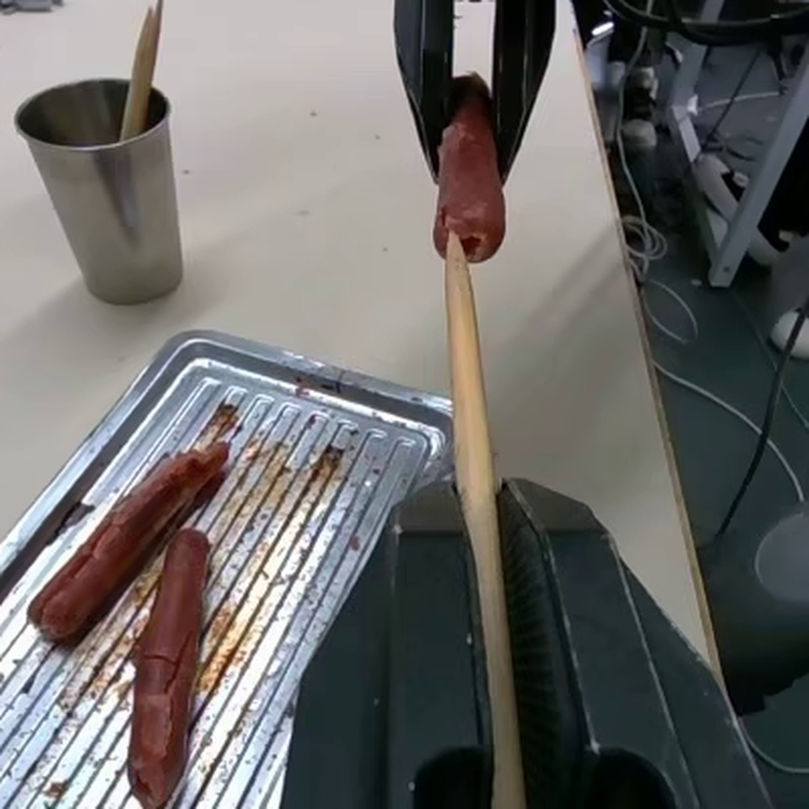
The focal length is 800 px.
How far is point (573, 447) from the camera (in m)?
0.324
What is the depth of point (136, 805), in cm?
22.4
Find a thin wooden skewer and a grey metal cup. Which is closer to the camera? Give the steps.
Thin wooden skewer: pixel (470, 425), depth ≈ 11.1 cm
Grey metal cup: pixel (104, 193), depth ≈ 33.9 cm
Comparison: 11.1 < 33.9
Closer: thin wooden skewer
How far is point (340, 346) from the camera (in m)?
0.359
